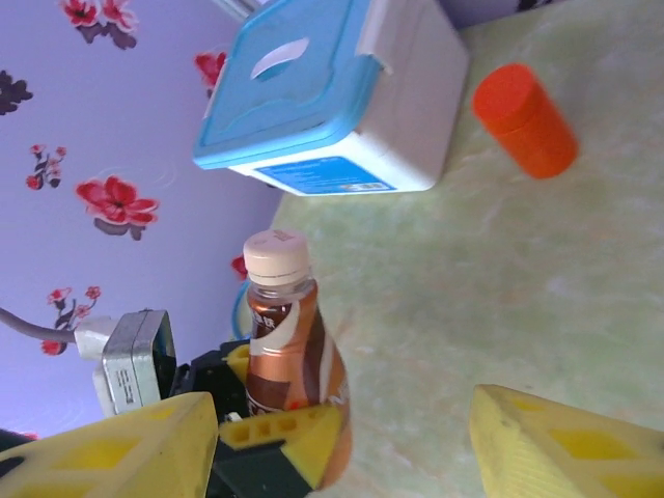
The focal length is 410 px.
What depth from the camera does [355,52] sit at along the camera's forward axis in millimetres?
351

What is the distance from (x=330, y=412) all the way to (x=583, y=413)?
161mm

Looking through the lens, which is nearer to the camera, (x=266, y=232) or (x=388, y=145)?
(x=266, y=232)

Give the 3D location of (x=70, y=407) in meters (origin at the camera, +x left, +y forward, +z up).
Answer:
(0.414, 0.625, -0.246)

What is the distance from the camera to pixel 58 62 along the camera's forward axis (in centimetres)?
54.5

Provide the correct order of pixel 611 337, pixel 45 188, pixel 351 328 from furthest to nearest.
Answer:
pixel 45 188, pixel 351 328, pixel 611 337

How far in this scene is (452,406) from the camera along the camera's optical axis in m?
0.38

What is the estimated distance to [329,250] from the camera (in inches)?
22.65

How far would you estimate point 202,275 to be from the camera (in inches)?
28.59

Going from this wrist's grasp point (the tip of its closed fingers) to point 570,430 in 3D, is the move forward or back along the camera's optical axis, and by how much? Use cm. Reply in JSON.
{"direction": "back", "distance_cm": 2.3}

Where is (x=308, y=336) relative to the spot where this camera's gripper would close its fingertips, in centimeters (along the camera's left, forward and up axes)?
(1.6, 12.0, -0.9)

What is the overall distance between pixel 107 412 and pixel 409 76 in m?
0.37

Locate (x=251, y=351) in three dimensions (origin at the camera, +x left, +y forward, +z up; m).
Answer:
(0.046, 0.222, -0.056)

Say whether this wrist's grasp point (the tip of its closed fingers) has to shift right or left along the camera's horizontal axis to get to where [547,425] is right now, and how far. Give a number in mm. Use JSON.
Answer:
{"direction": "right", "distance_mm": 35}

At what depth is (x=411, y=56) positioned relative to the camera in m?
0.40

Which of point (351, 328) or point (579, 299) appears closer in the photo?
point (579, 299)

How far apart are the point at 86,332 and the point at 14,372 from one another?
496mm

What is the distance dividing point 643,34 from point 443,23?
7.36 inches

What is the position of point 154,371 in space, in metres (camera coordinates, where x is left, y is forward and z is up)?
(0.089, 0.198, -0.060)

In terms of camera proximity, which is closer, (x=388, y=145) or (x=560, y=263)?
(x=560, y=263)

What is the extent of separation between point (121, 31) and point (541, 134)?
589 millimetres

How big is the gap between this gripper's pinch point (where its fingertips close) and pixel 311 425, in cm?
12.8

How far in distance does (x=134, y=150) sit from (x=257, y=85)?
0.853 ft

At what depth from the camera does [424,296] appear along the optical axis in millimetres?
439

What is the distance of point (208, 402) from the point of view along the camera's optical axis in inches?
3.57

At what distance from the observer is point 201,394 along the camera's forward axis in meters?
0.09

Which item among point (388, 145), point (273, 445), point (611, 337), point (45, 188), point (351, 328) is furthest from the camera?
point (45, 188)
